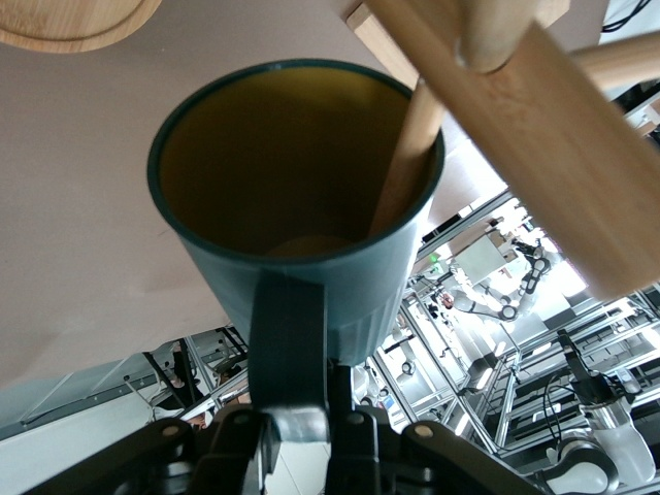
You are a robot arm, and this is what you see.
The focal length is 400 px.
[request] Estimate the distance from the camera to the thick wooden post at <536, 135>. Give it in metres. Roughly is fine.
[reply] 0.08 m
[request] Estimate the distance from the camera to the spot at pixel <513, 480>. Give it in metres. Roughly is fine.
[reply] 0.09 m
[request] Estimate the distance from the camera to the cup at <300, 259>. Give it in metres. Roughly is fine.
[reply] 0.09 m
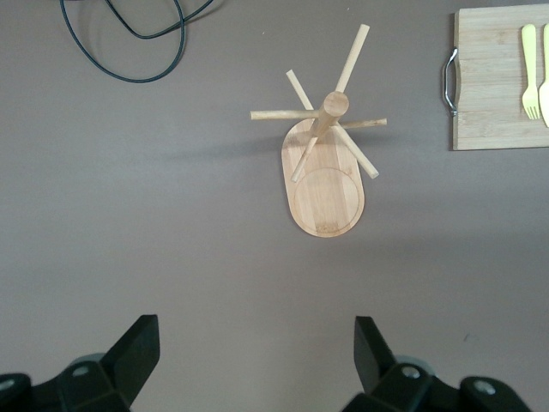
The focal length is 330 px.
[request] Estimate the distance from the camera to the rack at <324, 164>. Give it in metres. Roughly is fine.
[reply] 0.61 m
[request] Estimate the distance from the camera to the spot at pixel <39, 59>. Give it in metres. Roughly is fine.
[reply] 0.61 m
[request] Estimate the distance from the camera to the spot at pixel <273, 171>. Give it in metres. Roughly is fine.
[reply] 0.62 m
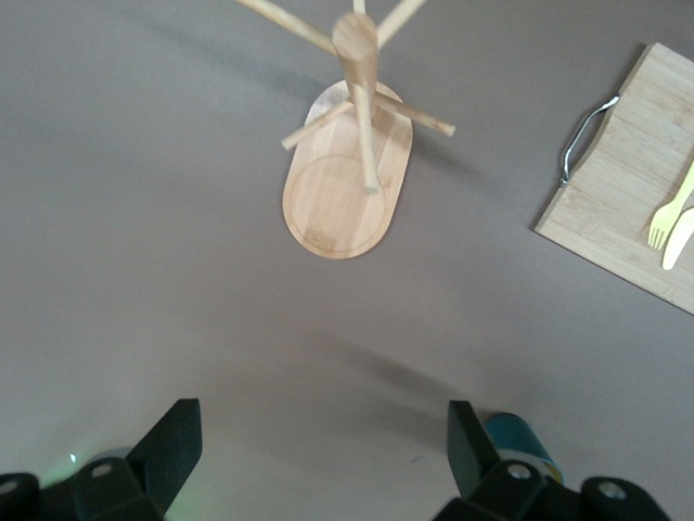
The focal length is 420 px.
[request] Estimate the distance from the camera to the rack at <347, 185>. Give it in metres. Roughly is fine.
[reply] 0.52 m
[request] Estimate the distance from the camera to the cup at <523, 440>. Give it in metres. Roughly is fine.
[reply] 0.52 m
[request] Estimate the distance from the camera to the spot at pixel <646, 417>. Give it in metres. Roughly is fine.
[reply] 0.58 m
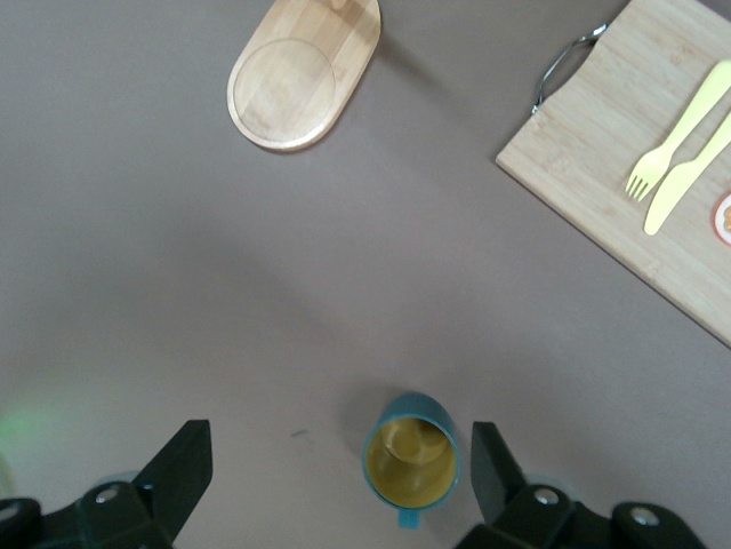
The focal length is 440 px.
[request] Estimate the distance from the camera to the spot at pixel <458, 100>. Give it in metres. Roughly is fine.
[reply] 0.48 m
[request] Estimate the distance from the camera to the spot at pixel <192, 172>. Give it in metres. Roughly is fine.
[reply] 0.52 m
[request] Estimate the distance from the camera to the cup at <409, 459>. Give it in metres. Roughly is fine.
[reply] 0.44 m
